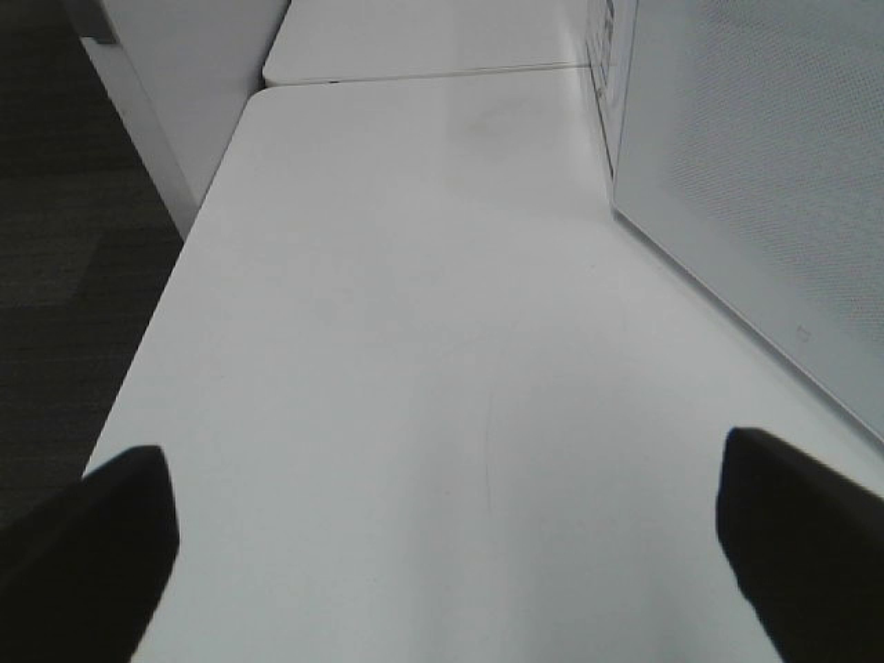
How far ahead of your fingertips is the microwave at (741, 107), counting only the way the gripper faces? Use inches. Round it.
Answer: Around 11 inches forward.
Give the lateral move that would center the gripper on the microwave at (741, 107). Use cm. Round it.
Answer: Approximately 17 centimetres to the right.
